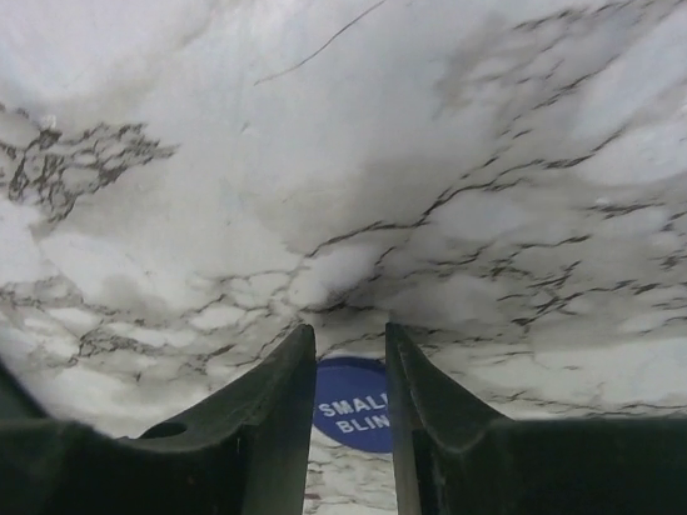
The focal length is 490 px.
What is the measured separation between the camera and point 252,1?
10.6 cm

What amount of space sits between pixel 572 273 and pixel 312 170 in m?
0.070

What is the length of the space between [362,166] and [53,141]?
0.303 ft

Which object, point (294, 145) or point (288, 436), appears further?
point (294, 145)

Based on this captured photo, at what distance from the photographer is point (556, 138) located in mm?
103

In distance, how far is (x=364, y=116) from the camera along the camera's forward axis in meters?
0.113

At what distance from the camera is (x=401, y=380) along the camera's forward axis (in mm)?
103

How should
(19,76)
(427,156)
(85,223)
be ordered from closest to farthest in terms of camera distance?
(427,156), (19,76), (85,223)

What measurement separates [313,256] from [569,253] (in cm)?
6.8

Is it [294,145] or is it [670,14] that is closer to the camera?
[670,14]

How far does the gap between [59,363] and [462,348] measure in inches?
7.00

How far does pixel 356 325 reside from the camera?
6.00 inches

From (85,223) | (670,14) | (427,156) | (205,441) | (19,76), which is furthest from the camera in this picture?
(85,223)

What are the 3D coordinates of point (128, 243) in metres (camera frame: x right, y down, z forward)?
(-0.069, -0.005, 0.161)

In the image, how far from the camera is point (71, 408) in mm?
242

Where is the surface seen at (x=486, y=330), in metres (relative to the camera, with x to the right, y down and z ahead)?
(0.041, 0.021, 0.138)

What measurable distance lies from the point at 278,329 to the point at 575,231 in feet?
0.317

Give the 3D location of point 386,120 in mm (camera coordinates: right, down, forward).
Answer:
(10, -31, 112)

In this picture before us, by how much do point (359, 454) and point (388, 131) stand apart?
134mm

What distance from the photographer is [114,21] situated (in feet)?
0.388

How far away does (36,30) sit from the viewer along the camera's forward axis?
0.126m

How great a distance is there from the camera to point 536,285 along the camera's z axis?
0.410ft

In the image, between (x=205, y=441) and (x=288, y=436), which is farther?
(x=288, y=436)
